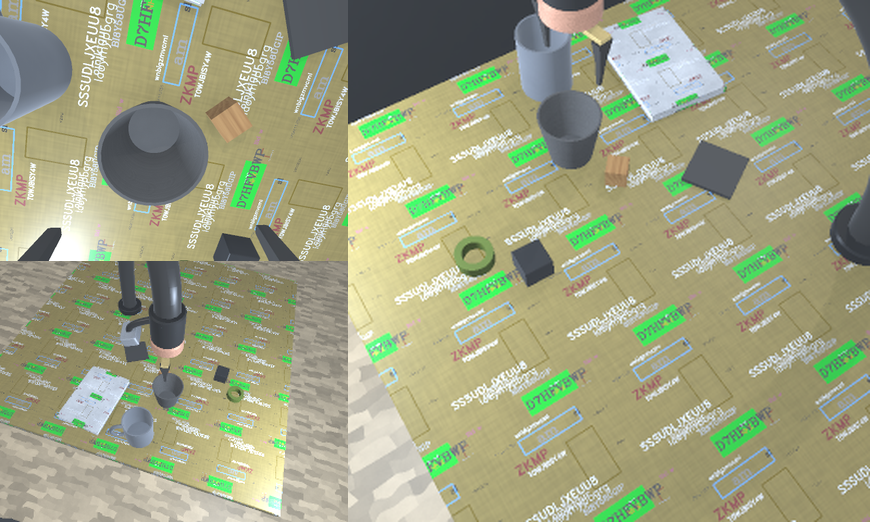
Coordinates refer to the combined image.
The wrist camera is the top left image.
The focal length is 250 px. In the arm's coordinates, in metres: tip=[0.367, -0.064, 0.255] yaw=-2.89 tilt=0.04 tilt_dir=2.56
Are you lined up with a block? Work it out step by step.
Block: pixel (229, 119)
Spot straight below the gripper: (157, 123)
Offset right in the picture ≈ 0.070 m
Offset up in the picture ≈ 0.013 m
Picture right, in the arm's axes = (cos(yaw), sin(yaw)) = (cos(-2.89), sin(-2.89)) = (-0.969, -0.249)
Picture up, in the arm's axes = (-sin(yaw), cos(yaw)) = (0.249, -0.969)
Move = offset right × picture right + offset up × picture up = 0.070 × (-0.969, -0.249) + 0.013 × (0.249, -0.969) = (-0.065, -0.030) m
Goal = tip + move = (0.367, -0.064) + (-0.065, -0.030) = (0.302, -0.094) m
Length of the move = √((-0.065)² + (-0.030)²) = 0.072 m
Lined up (within 0.02 m)? 0.072 ≥ 0.02, so no
